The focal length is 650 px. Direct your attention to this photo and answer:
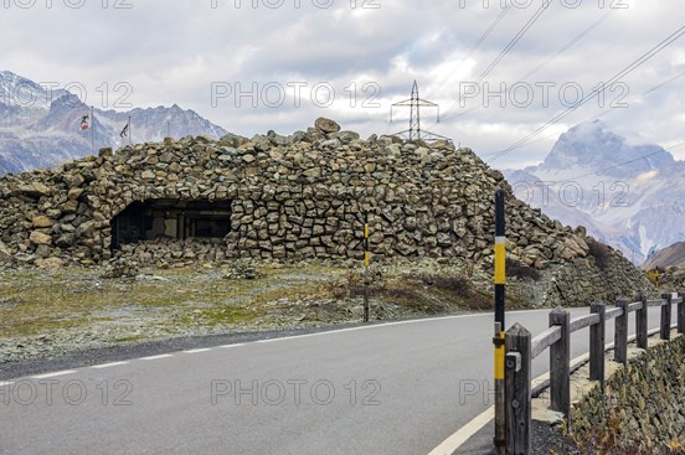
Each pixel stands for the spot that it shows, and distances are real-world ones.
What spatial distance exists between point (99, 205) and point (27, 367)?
21374mm

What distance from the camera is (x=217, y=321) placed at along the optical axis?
1597 centimetres

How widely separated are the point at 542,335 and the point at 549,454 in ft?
3.56

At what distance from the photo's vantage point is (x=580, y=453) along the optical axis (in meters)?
6.24

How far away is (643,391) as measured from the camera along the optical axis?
10520mm

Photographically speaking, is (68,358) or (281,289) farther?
(281,289)

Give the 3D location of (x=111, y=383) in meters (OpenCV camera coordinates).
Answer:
(-2.95, 1.99, 8.26)

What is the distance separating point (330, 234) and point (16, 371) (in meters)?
21.5

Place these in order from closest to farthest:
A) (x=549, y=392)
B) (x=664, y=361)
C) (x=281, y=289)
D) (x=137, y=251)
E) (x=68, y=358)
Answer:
(x=549, y=392), (x=68, y=358), (x=664, y=361), (x=281, y=289), (x=137, y=251)

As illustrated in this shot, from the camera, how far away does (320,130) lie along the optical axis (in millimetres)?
36923

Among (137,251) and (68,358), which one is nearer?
(68,358)

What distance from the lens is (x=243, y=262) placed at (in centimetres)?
2819

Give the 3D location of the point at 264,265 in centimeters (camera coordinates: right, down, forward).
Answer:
(-335, 166, 2809)

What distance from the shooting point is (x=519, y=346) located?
538 cm

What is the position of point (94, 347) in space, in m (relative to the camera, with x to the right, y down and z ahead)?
(-4.52, 2.19, 11.83)

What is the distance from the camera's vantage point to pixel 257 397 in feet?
25.3

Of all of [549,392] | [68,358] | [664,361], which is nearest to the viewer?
[549,392]

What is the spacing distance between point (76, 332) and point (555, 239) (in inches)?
872

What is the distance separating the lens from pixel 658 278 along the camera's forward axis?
142 feet

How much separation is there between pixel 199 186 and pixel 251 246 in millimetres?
3639

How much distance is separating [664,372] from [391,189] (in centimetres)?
1958

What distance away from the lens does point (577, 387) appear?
817 cm
